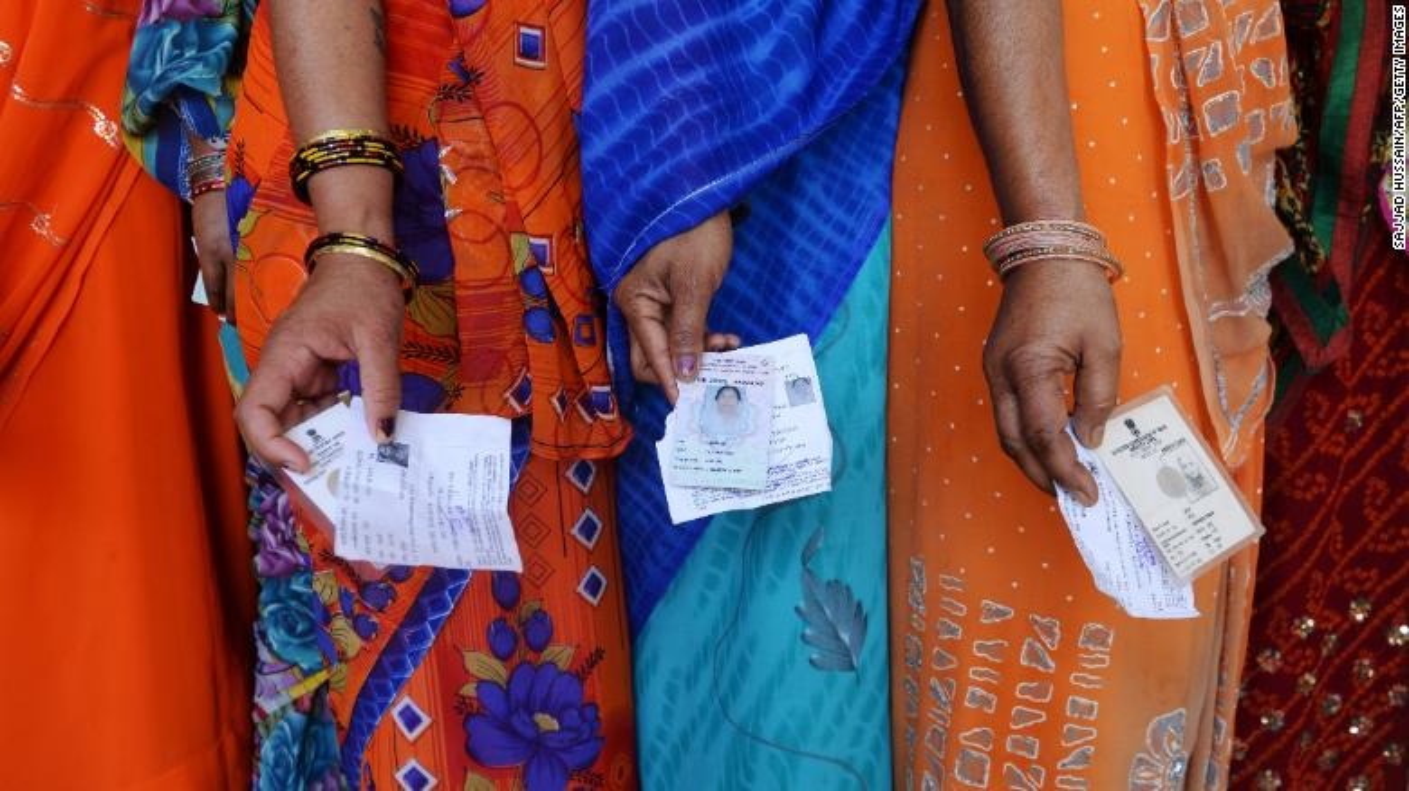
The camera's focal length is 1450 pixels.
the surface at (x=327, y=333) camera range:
29.1 inches
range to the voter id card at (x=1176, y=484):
28.7 inches
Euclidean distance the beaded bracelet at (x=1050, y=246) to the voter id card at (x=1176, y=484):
5.3 inches
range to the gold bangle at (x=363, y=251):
30.3 inches
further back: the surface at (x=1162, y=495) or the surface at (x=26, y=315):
The surface at (x=26, y=315)
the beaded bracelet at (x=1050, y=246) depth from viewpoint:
28.9 inches
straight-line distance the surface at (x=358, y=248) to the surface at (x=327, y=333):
2.2 inches
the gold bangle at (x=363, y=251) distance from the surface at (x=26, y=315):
12.0 inches
